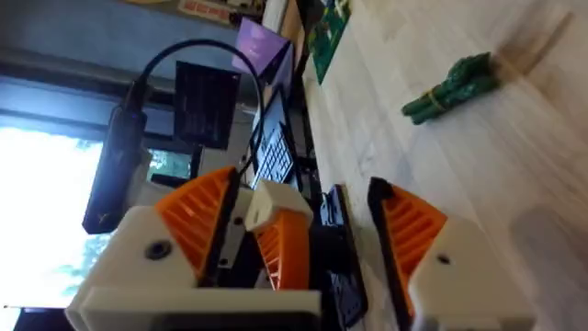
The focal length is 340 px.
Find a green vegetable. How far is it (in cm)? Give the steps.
Position in the image: (455, 85)
Opposite edges: (402, 111), (492, 66)
Size in pixels = √((492 − 402)² + (111 − 66)²) = 101 px
Actual size ≈ 9.0 cm
Depth = focal length × actual size / size in pixels = 340 × 9.0 / 101 = 30.3 cm
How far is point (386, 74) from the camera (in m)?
0.453
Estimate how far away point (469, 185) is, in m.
0.281
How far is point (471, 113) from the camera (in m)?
0.291
